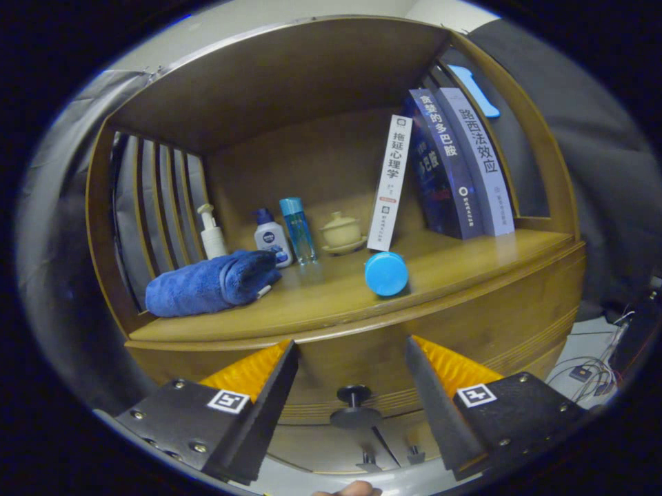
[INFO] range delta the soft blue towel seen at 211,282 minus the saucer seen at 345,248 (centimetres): -18.0
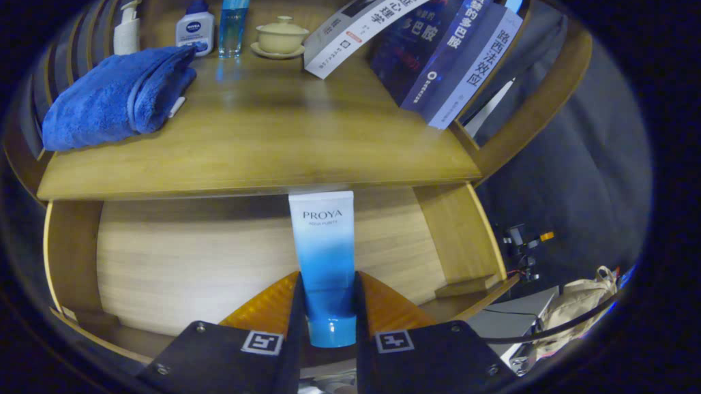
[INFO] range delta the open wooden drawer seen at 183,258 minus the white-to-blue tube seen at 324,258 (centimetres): 4.6
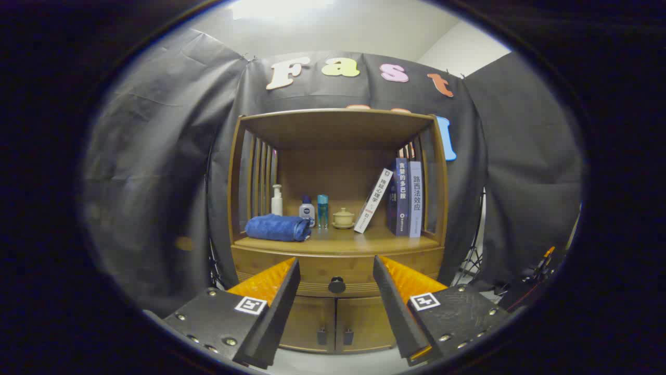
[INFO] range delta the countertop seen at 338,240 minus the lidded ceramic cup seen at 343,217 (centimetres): -16.1
